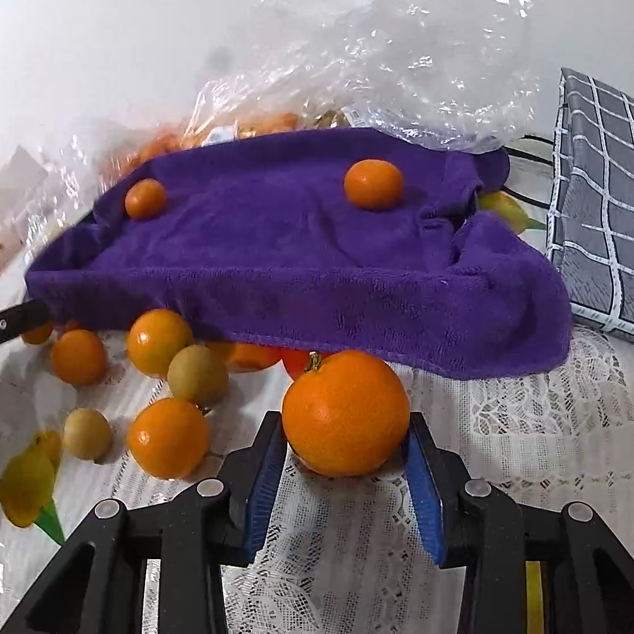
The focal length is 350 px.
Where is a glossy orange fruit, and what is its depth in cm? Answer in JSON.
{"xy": [348, 408], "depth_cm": 9.6}
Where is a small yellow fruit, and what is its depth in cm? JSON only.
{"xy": [87, 431], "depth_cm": 12.4}
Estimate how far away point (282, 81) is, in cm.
34.5
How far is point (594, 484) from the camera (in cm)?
10.0
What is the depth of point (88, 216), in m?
0.259
